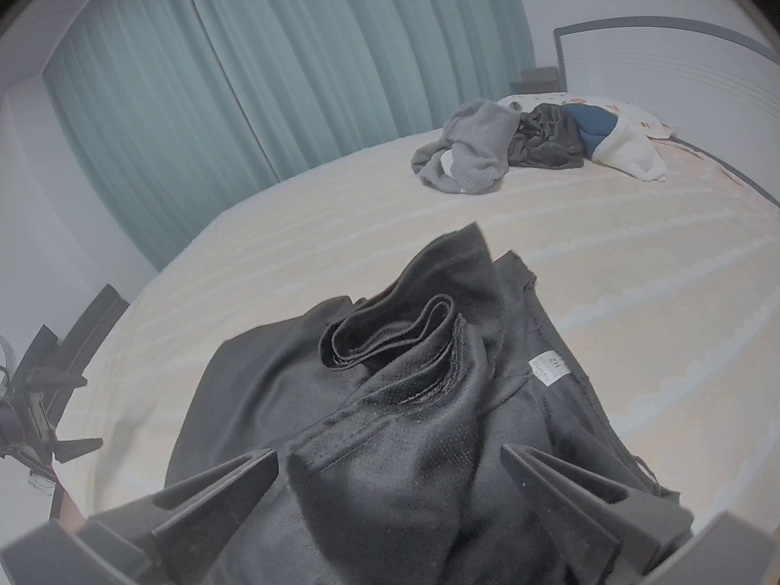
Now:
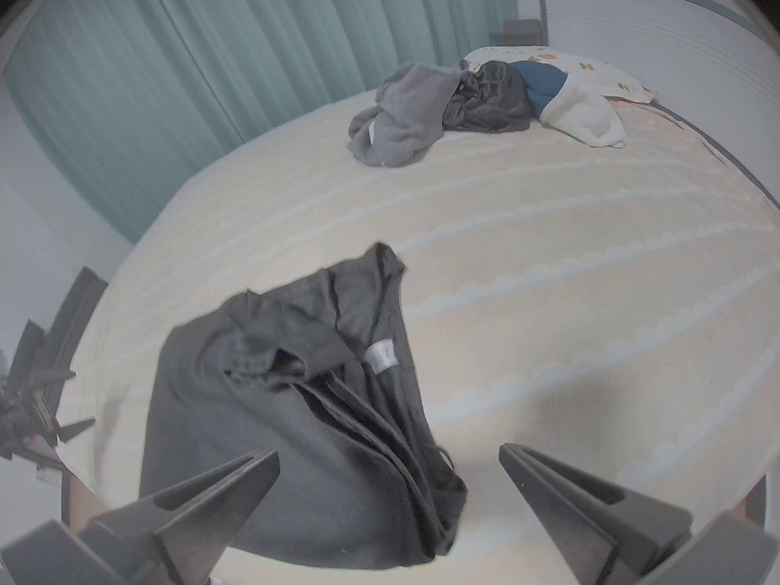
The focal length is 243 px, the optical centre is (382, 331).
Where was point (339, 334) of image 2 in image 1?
[495, 346]
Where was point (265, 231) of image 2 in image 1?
[340, 246]
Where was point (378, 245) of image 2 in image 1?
[512, 255]
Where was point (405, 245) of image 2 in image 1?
[524, 259]
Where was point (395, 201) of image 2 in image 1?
[493, 221]
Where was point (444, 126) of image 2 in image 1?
[509, 161]
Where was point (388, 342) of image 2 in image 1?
[552, 353]
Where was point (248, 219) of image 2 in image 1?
[313, 237]
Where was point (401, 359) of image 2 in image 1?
[572, 369]
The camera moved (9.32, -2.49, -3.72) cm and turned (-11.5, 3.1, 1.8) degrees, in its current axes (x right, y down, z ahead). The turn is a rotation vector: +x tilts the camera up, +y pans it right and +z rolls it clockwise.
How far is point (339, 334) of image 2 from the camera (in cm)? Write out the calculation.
Same point in image 1: (495, 346)
Lens distortion: small
Without the rotation = (495, 346) rotated by (11.5, -3.1, -1.8) degrees = (480, 294)
Disparity in x = 480 - 339 = 141 px
Pixels from centre = 480 - 382 = 98 px
Depth = (focal length * move right - pixels from centre * move ahead) / disparity = (243 * 9.32 - 98 * (-3.72)) / 141 = (2264.76 - (-364.56)) / 141 = 2629.32 / 141 = 18.6 cm
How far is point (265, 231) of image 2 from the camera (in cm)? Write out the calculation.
Same point in image 1: (340, 246)
Lens distortion: too large to triangulate
Estimated depth: about 31.5 cm
